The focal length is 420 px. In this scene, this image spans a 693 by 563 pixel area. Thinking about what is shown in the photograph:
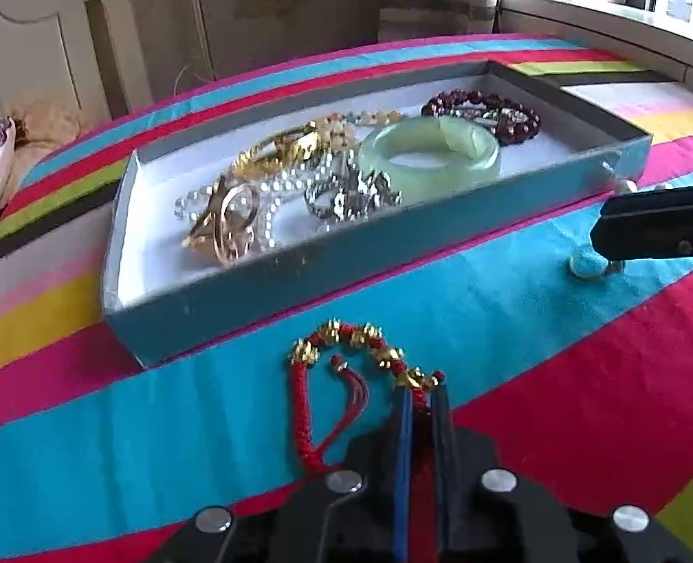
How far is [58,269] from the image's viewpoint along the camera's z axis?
8.85 inches

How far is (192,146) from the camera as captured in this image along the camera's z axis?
0.265m

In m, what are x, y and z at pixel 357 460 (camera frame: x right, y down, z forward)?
(0.001, 0.040, 0.090)

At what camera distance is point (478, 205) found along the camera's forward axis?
16.9cm

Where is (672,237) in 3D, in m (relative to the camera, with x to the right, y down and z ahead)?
(0.102, -0.015, 0.105)

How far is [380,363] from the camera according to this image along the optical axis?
5.46 inches

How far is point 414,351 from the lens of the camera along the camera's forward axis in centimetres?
14.4

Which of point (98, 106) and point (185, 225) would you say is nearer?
point (185, 225)

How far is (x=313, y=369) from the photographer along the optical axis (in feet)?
0.472

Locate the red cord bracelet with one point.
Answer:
[354, 366]

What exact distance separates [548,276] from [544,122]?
6.28 inches

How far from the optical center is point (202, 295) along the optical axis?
14.3 cm

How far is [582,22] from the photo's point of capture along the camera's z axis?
50.0 centimetres

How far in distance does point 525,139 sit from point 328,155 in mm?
125

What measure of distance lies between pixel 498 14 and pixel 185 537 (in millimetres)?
867

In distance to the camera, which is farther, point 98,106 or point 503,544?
point 98,106

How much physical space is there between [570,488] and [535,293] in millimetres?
80

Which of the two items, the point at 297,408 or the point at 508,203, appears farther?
the point at 508,203
